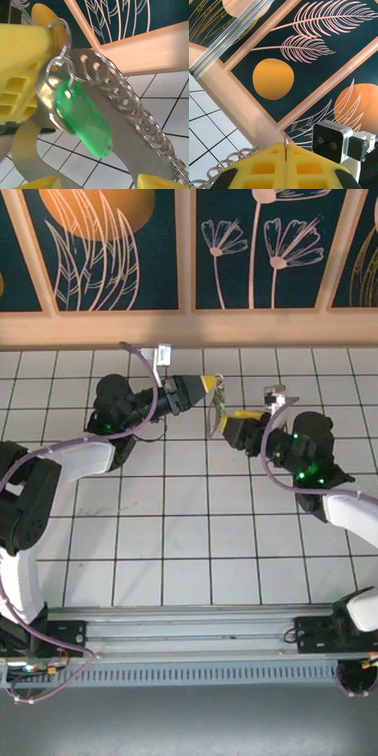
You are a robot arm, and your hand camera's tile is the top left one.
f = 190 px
Tell me how long the green key at pixel (85, 118) is, end to end. Roughly is fine.
0.05 m
Before I do anything, I need to know how wide the green key at pixel (85, 118) is. Roughly is fine.
0.02 m
